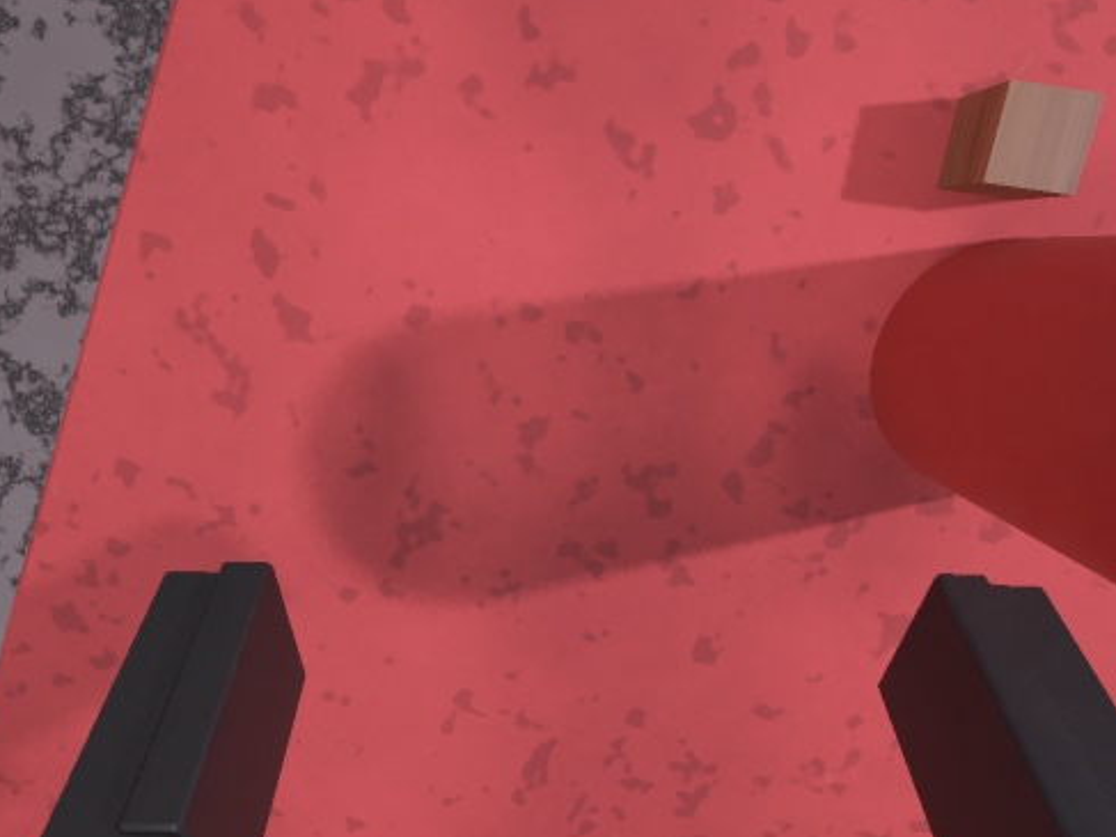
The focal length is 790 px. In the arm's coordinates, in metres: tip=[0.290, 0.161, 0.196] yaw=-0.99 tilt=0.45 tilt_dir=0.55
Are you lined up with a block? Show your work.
Block: at (1020, 141)
Going straight down, the gripper lands at: (563, 453)
Error right in the image ≈ 0.097 m
Error up in the image ≈ 0.076 m
Image right, in the arm's axes = (cos(yaw), sin(yaw)) = (cos(-0.99), sin(-0.99)) = (0.549, -0.836)
Image up, in the arm's axes = (-sin(yaw), cos(yaw)) = (0.836, 0.549)
Move = error right * image right + error up * image up = 0.097 * (0.549, -0.836) + 0.076 * (0.836, 0.549) = (0.117, -0.039) m
Target = tip + move = (0.290, 0.161) + (0.117, -0.039) = (0.407, 0.122) m
Distance to move = sqrt(0.117^2 + (-0.039)^2) = 0.123 m
Lined up (within 0.02 m)? 0.123 >= 0.02, so no
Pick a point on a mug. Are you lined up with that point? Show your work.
Mug: at (1098, 407)
Going straight down, the gripper lands at: (563, 453)
Error right in the image ≈ 0.080 m
Error up in the image ≈ 0.030 m
Image right, in the arm's axes = (cos(yaw), sin(yaw)) = (cos(-0.99), sin(-0.99)) = (0.549, -0.836)
Image up, in the arm's axes = (-sin(yaw), cos(yaw)) = (0.836, 0.549)
Move = error right * image right + error up * image up = 0.080 * (0.549, -0.836) + 0.030 * (0.836, 0.549) = (0.069, -0.050) m
Target = tip + move = (0.290, 0.161) + (0.069, -0.050) = (0.359, 0.111) m
Distance to move = sqrt(0.069^2 + (-0.050)^2) = 0.085 m
Lined up (within 0.02 m)? 0.085 >= 0.02, so no
